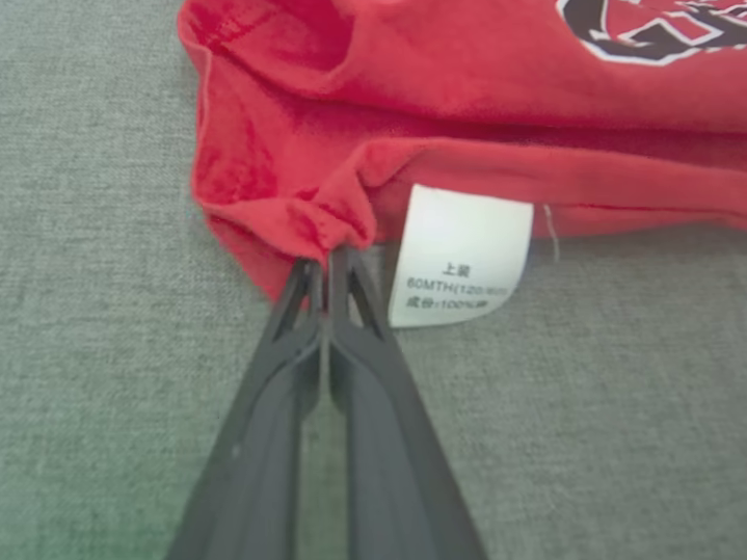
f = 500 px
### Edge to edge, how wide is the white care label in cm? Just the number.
2.9

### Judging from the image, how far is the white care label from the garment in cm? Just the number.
5.4

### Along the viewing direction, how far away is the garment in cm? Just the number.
12.9

